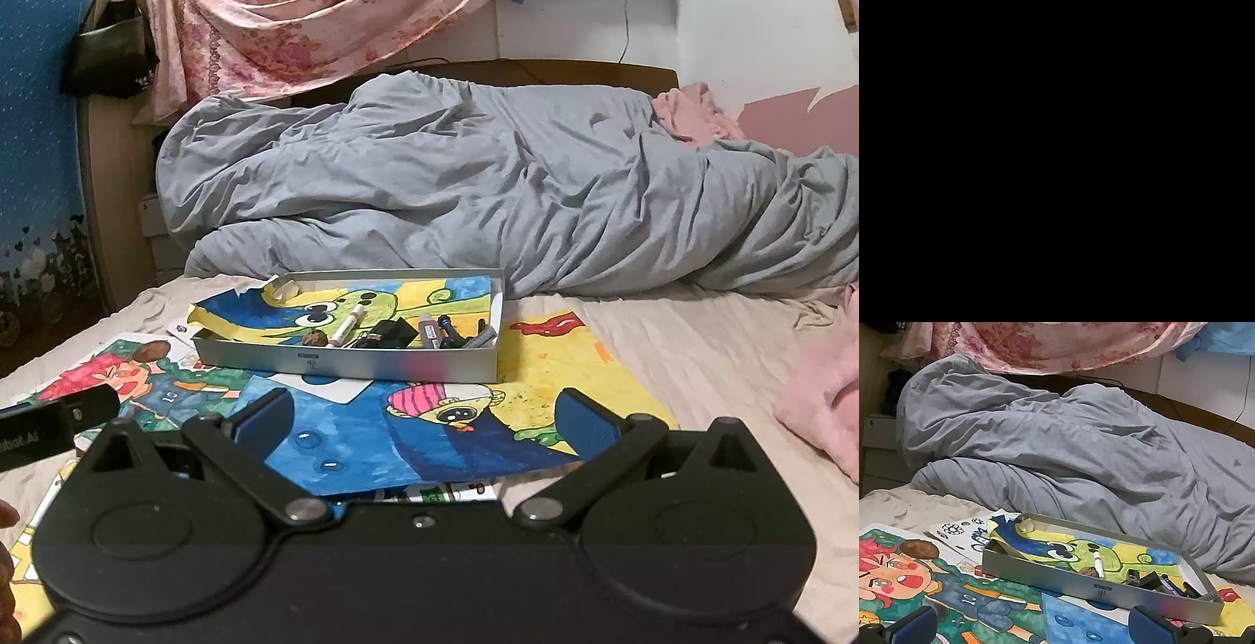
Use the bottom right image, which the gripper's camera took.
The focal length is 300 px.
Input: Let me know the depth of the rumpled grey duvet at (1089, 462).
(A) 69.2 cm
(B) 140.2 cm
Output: A
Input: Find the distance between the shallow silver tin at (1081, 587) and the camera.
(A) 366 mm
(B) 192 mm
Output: A
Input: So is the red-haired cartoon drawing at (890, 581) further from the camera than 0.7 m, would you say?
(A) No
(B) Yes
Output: A
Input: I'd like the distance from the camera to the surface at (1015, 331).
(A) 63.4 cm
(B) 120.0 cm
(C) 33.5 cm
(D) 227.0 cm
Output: B
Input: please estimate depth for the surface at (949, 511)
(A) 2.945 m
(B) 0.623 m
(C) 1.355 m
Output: B
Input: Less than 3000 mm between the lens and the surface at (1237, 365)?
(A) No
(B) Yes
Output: B
